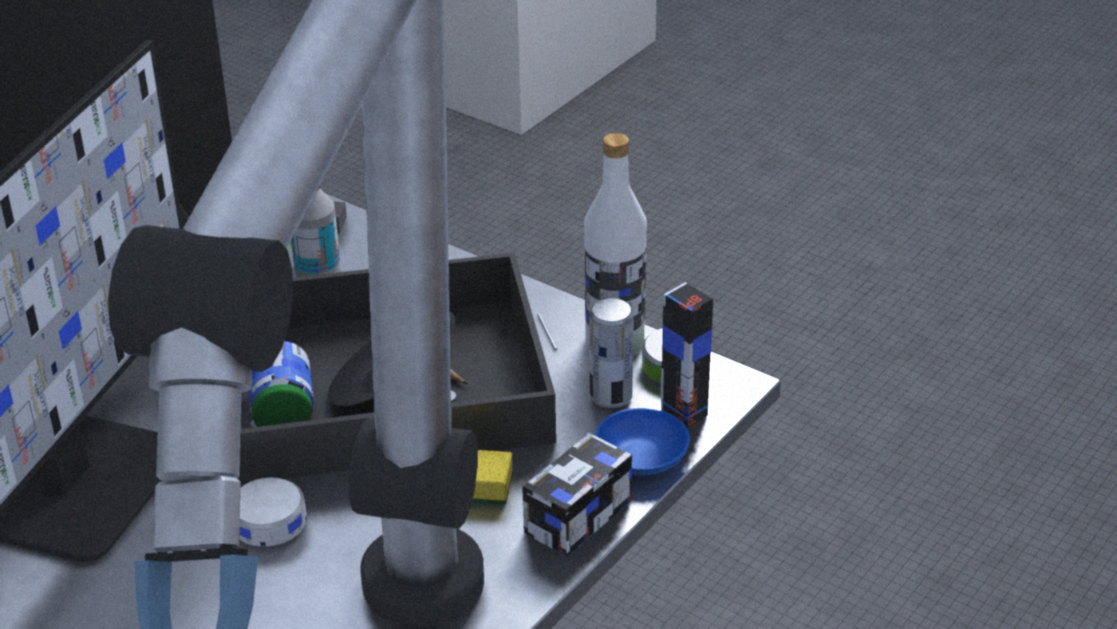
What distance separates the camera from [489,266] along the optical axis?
237.4cm

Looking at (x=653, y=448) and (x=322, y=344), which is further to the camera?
(x=322, y=344)

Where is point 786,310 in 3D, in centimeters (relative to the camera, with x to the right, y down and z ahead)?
(42.9, -0.8, 343.7)

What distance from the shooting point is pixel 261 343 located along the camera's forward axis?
1.394 meters

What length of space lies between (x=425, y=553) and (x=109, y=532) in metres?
0.392

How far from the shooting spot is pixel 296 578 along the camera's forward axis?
6.585 ft

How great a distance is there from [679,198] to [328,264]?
56.30 inches

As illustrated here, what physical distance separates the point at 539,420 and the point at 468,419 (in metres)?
0.085

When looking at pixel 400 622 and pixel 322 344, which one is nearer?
pixel 400 622

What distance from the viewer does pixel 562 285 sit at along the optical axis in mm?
3512

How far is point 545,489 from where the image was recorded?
2013mm

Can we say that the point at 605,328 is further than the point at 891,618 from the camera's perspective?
No

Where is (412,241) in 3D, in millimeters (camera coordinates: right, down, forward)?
(-138, -69, 1726)

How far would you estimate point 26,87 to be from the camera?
236.7cm

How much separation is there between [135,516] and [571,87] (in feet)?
7.121

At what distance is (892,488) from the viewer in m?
3.032

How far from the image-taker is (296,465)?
2133mm
